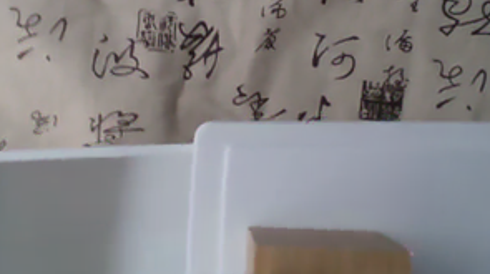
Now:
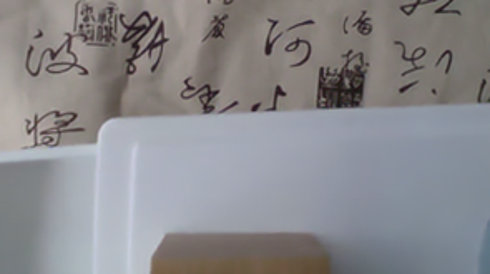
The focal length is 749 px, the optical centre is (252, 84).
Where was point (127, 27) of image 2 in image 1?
[185, 35]
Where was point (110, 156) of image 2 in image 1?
[205, 156]
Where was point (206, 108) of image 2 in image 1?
[256, 115]
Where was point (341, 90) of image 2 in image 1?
[382, 103]
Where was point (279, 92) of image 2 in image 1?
[324, 102]
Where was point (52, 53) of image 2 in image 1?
[116, 57]
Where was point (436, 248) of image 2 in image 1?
out of view
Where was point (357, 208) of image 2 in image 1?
[425, 211]
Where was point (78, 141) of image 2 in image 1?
[138, 140]
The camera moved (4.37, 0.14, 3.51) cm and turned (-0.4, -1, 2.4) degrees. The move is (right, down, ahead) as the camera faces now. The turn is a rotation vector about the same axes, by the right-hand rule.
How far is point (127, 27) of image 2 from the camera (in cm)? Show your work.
Match in image 1: (185, 35)
Lens distortion: small
Corrected for the turn = (185, 35) rotated by (0.4, 1, -2.4) degrees = (196, 32)
Parallax in x = 196 - 127 = 69 px
Pixels from centre = 196 - 252 = -56 px
Depth = (focal length * move right - pixels from centre * move ahead) / parallax = (749 * 4.37 - (-56) * 3.51) / 69 = (3273.13 - (-196.56)) / 69 = 3469.69 / 69 = 50.3 cm
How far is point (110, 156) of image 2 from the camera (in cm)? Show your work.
Match in image 1: (205, 156)
Lens distortion: small
Corrected for the turn = (205, 156) rotated by (0.4, 1, -2.4) degrees = (221, 152)
Parallax in x = 221 - 110 = 111 px
Pixels from centre = 221 - 252 = -31 px
Depth = (focal length * move right - pixels from centre * move ahead) / parallax = (749 * 4.37 - (-31) * 3.51) / 111 = (3273.13 - (-108.81)) / 111 = 3381.94 / 111 = 30.5 cm
